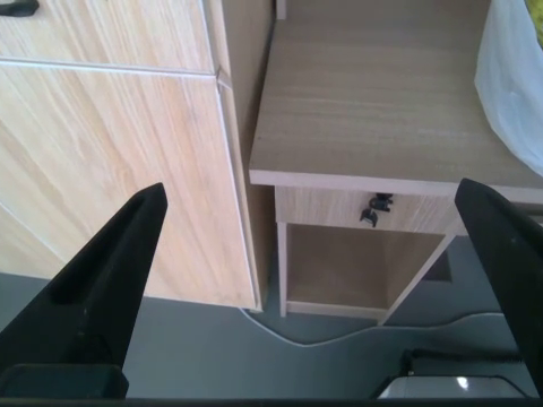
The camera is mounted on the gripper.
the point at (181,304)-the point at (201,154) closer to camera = point at (201,154)
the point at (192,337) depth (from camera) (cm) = 102
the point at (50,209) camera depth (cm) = 66
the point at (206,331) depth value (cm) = 103
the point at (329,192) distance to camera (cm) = 49
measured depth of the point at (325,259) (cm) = 100
